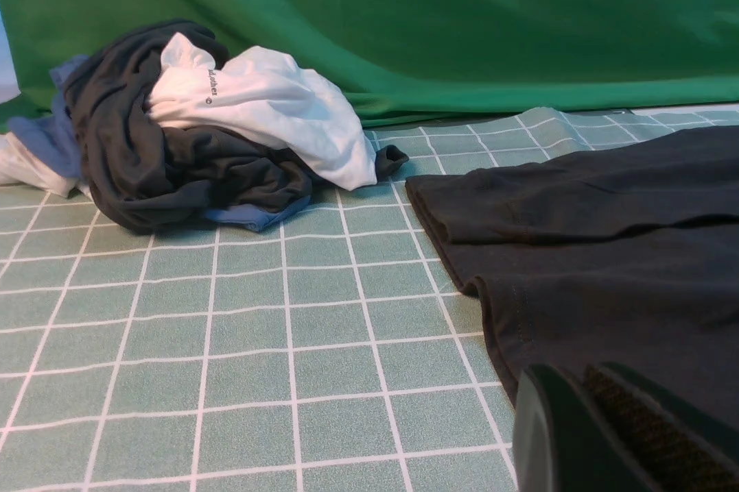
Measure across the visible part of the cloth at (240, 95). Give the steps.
Physical size: about 17.4 cm
Edge pixels: (162, 68), (368, 139)
Size in pixels = sqrt((368 - 162)^2 + (139 - 68)^2) = 218 px
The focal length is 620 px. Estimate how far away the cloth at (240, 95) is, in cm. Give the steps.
Distance from the camera = focal length * physical size / size in pixels = 620 * 17.4 / 218 = 49.5 cm
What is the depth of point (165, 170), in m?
0.442
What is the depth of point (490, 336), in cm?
35.6
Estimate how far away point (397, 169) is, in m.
0.533
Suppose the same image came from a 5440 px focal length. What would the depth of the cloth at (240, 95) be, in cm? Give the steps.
Distance from the camera = focal length * physical size / size in pixels = 5440 * 17.4 / 218 = 434.2 cm
